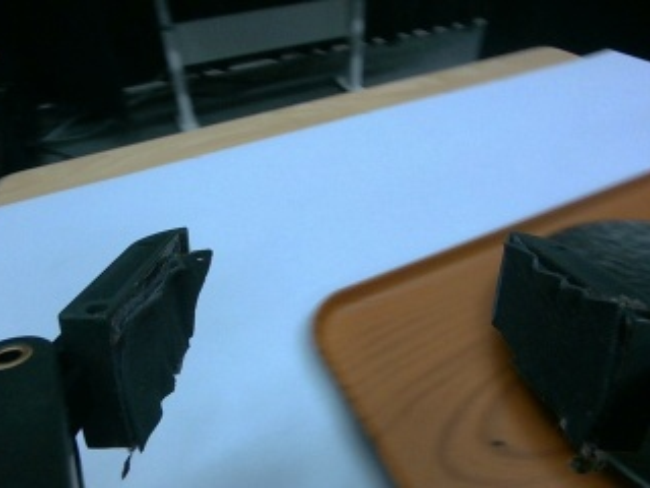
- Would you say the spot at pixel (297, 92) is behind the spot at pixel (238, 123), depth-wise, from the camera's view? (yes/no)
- yes
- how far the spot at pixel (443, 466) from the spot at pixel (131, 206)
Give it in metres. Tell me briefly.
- 0.317 m
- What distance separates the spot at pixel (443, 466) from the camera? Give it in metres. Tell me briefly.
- I'd say 0.219 m.
